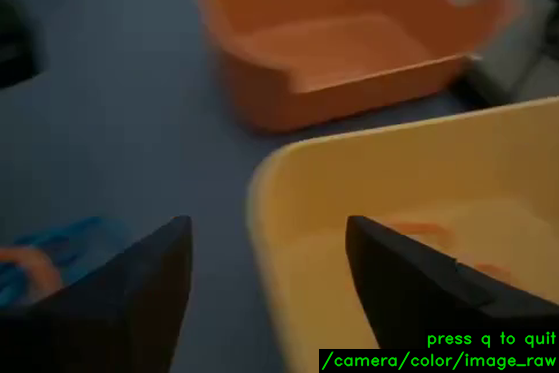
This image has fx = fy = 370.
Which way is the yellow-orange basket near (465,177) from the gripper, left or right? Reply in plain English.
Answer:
To line up with the yellow-orange basket near (465,177), the gripper must shift right.
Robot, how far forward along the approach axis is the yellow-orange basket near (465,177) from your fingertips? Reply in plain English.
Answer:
Looking down the gripper's axis, the fingertips are behind the yellow-orange basket near (465,177) by 10.4 centimeters.
